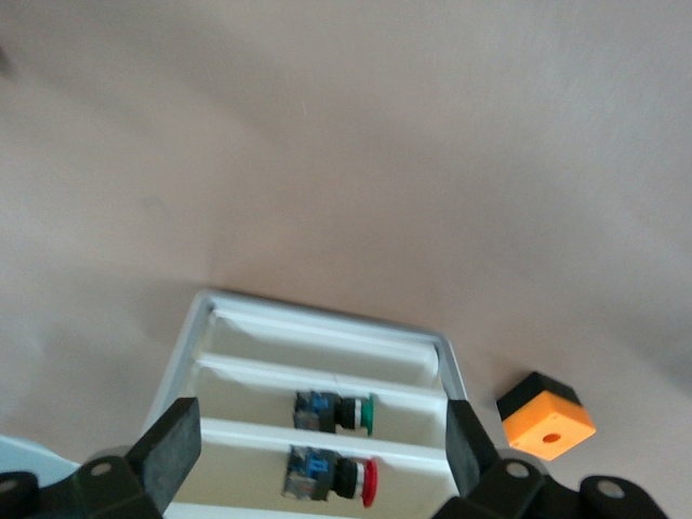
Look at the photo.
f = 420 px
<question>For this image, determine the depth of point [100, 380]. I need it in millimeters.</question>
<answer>~547 mm</answer>
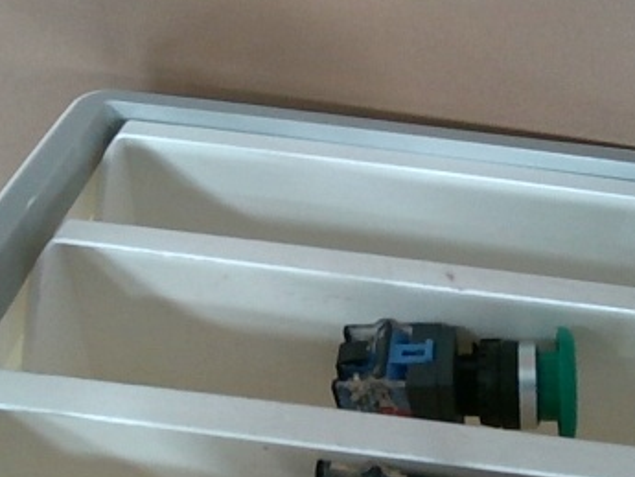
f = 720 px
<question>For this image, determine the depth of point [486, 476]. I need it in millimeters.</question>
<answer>~174 mm</answer>
